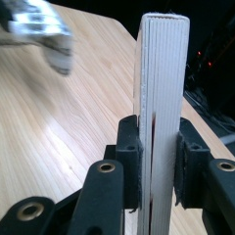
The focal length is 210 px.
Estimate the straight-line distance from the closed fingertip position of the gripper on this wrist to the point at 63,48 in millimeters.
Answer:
226

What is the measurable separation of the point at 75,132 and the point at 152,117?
0.813 feet

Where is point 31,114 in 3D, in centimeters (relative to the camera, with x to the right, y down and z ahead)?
(-11.8, -0.5, 30.4)

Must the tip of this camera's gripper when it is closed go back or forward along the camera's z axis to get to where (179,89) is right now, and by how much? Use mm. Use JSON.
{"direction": "back", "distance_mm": 34}

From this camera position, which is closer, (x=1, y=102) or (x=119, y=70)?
(x=1, y=102)

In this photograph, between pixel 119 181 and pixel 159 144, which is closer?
pixel 119 181

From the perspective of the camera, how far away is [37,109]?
31.4cm

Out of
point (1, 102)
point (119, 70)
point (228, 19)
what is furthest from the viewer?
point (228, 19)

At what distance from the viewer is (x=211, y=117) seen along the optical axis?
1.87 meters

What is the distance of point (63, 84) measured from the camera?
14.70 inches

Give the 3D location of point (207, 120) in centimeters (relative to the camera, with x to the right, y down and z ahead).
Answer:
(79.9, 3.0, 183.8)

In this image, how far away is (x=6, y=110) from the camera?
11.42 inches

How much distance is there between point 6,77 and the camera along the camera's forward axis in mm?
329

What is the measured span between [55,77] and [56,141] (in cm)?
13.3

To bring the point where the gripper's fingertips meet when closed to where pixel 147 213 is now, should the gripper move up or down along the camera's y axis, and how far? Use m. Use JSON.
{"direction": "down", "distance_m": 0.035}

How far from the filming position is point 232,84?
4.919 feet

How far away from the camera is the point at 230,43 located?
1.69 metres

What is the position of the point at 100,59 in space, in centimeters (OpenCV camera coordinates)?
(-3.7, -13.1, 48.3)

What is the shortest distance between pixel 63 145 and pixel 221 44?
1878mm

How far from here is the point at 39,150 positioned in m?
0.27

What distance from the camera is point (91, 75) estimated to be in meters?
0.43

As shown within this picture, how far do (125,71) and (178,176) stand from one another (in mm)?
432

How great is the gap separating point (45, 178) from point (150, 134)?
0.674 feet

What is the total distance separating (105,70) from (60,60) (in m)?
0.17

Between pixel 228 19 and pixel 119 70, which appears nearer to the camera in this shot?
pixel 119 70

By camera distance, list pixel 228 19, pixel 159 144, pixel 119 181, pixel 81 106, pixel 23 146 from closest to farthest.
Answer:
pixel 119 181 < pixel 159 144 < pixel 23 146 < pixel 81 106 < pixel 228 19

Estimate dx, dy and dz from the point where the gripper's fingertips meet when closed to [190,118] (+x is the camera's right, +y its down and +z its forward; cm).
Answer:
(15.2, -0.3, 37.3)
